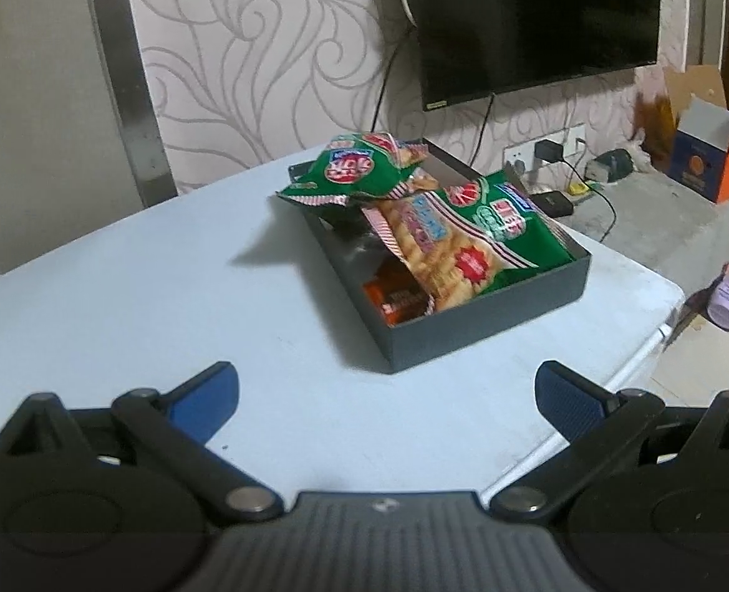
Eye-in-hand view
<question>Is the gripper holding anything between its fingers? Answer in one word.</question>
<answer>No</answer>
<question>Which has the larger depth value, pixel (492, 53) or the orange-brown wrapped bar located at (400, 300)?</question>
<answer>pixel (492, 53)</answer>
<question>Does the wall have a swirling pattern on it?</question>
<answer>Yes, it has swirls.</answer>
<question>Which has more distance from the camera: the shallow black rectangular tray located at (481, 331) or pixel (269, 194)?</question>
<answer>pixel (269, 194)</answer>
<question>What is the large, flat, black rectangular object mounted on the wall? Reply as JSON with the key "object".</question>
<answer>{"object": "television"}</answer>
